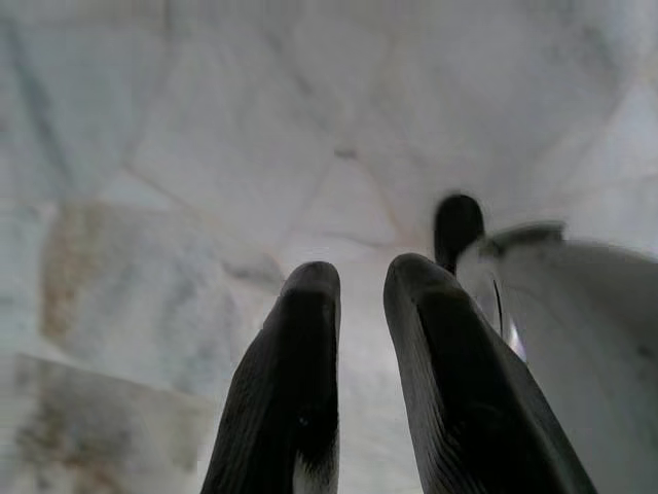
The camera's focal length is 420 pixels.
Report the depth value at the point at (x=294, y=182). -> Approx. 64.9 centimetres
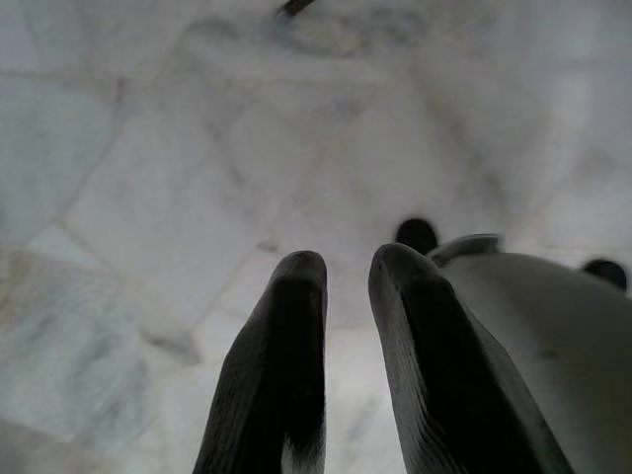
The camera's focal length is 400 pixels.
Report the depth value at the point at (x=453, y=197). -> Approx. 60.6 centimetres
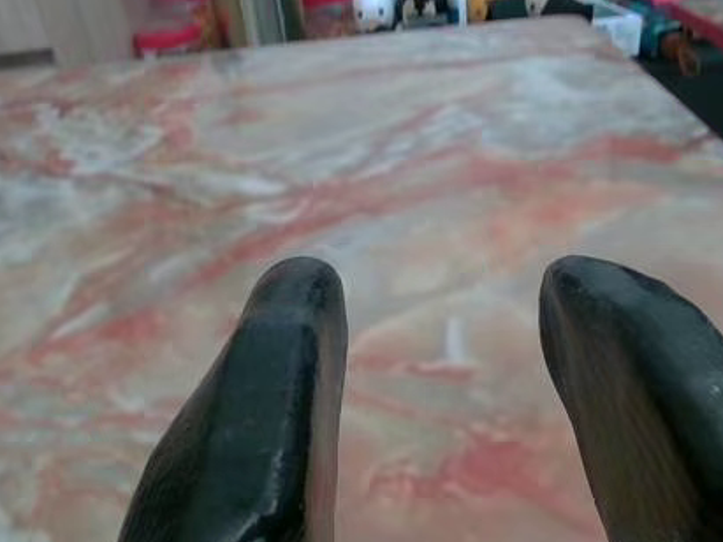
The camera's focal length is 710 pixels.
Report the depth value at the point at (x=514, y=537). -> Approx. 18.9 centimetres
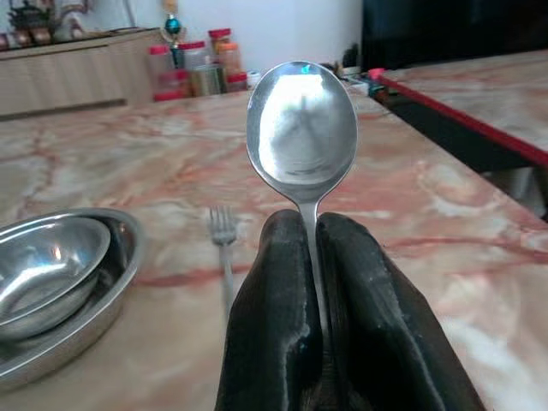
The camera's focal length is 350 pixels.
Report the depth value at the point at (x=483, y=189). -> Approx. 33.2 centimetres
